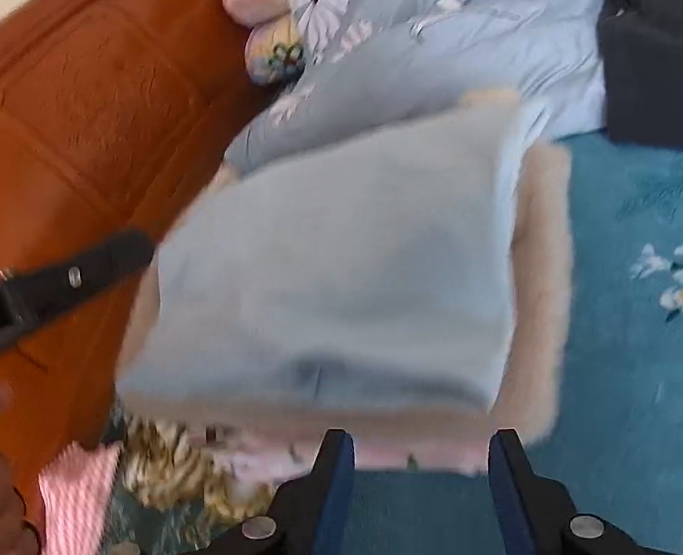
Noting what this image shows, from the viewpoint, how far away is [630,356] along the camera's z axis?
10.53 inches

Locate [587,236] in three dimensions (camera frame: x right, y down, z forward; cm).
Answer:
(20.9, -3.9, 35.0)

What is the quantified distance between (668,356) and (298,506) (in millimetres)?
285

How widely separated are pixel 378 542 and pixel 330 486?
24.8 cm

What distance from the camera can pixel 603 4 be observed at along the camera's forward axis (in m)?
0.441

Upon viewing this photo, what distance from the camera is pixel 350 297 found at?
193 mm

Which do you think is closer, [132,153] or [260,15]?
[132,153]

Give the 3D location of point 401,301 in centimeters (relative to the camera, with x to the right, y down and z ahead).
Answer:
(2.4, 0.9, 18.1)

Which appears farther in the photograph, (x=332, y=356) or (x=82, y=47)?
(x=82, y=47)

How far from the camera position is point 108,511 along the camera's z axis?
0.507m

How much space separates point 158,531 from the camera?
427mm

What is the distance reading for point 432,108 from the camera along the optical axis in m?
0.485

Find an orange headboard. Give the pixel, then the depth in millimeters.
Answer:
(72, 128), 661 millimeters

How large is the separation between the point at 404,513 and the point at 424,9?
29.94 inches

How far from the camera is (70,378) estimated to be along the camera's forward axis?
0.663 metres

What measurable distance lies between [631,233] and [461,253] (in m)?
0.248

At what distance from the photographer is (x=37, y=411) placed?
1.974 feet
